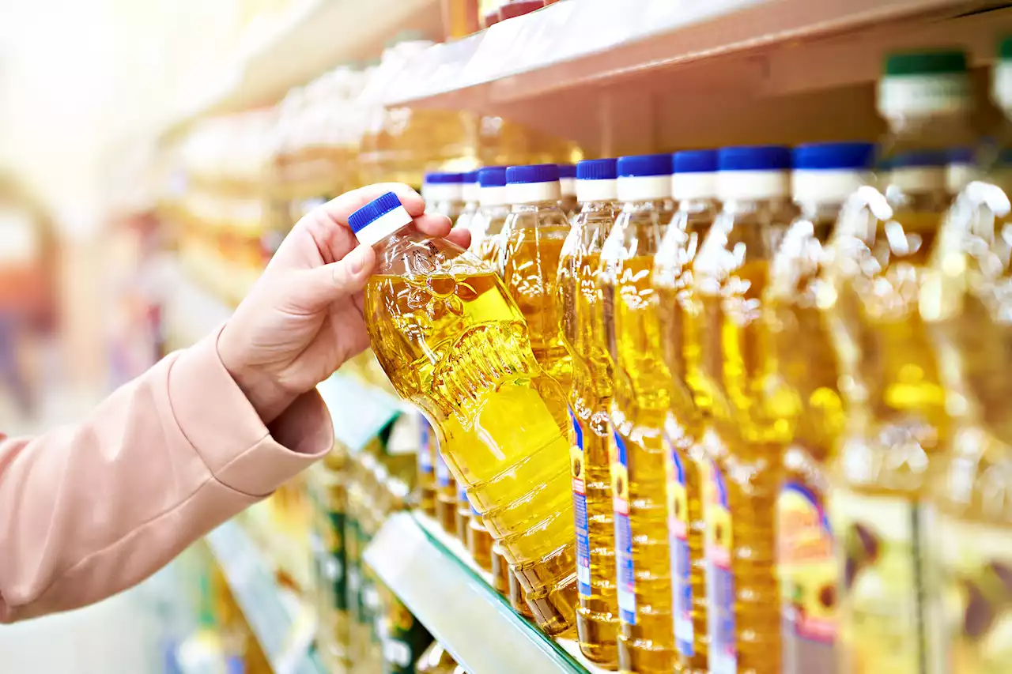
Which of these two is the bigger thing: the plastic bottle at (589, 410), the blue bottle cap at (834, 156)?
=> plastic bottle
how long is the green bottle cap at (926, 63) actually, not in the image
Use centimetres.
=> 3.3
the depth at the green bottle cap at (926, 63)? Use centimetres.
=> 67.8
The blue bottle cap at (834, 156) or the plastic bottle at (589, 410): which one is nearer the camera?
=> blue bottle cap
